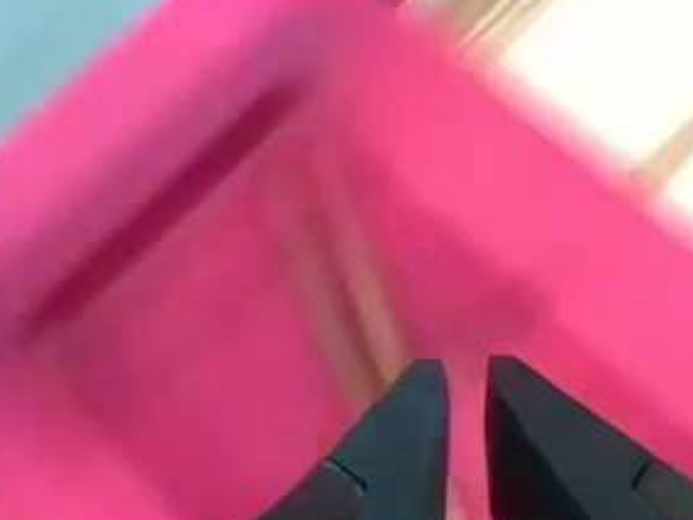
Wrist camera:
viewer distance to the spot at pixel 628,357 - 19.5cm
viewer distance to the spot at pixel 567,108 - 22.0cm
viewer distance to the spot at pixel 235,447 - 20.5cm
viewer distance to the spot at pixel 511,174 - 17.8cm
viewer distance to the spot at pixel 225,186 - 22.6cm
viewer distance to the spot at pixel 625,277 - 17.3cm
